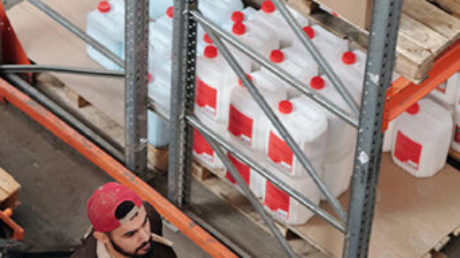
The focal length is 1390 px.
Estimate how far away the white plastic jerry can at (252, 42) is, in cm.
688.7
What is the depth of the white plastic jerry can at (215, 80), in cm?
703.1
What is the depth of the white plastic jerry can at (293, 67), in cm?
680.5
